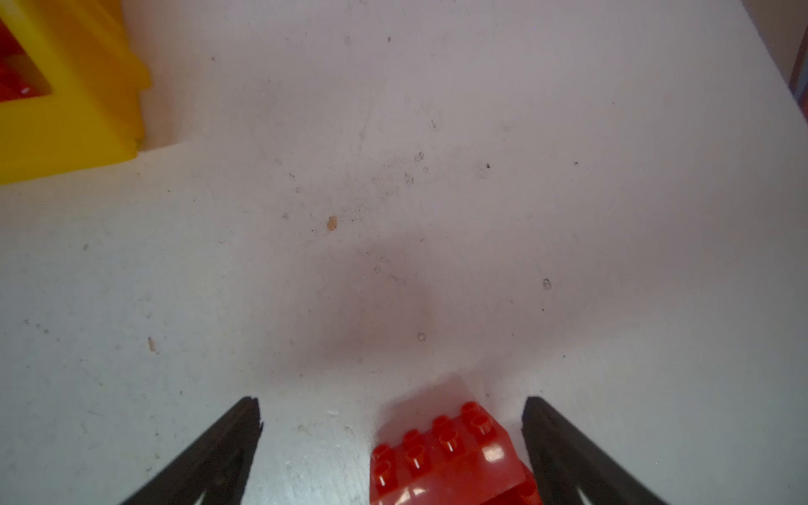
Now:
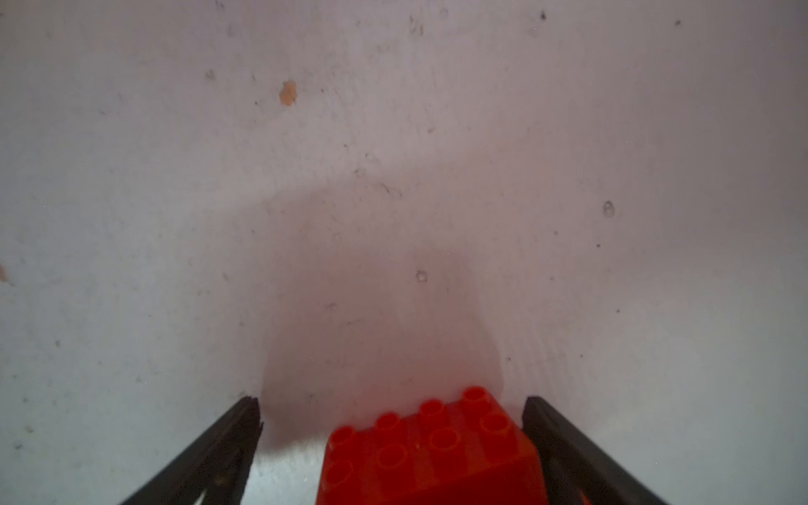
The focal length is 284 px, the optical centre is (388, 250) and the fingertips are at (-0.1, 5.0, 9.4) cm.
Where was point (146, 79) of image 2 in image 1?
[247, 220]
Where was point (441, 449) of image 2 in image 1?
[447, 442]
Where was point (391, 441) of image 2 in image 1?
[414, 445]
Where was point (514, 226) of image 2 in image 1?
[482, 299]
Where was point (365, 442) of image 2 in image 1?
[397, 451]
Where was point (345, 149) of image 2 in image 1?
[367, 255]
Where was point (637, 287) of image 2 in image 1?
[576, 338]
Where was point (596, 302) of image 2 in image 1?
[547, 351]
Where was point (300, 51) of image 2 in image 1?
[339, 198]
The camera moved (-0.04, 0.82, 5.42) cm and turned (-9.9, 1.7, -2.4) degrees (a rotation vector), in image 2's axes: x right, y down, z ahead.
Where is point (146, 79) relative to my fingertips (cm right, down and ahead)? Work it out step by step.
Match in image 1: (247, 220)
Lens distortion: small
Without the rotation = (247, 220) rotated by (9.9, -1.7, 2.4) degrees = (233, 162)
Disparity in x = 233 - 146 = 87 px
Pixels from centre = 233 - 388 = -155 px
Depth = (focal length * move right - pixels from centre * move ahead) / disparity = (284 * (-0.04) - (-155) * 5.42) / 87 = (-11.36 - (-840.1)) / 87 = 828.74 / 87 = 9.5 cm
Right of the camera ≈ -8.2 cm
Down from the camera ≈ -5.4 cm
From the fingertips = (right, down, depth) - fingertips = (-8.2, -5.4, 9.5) - (-0.1, 5.0, 9.4) = (-8.1, -10.4, 0.1) cm
Would the fingertips close on that exact spot? no
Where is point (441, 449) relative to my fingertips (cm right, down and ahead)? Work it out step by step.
Match in image 1: (447, 442)
Lens distortion: small, but non-square pixels can throw off triangulation
Depth ≈ 7.8 cm
Right of the camera ≈ 1.5 cm
Down from the camera ≈ 5.1 cm
From the fingertips = (right, down, depth) - fingertips = (1.5, 5.1, 7.8) - (-0.1, 5.0, 9.4) = (1.6, 0.1, -1.6) cm
Would the fingertips close on that exact spot? yes
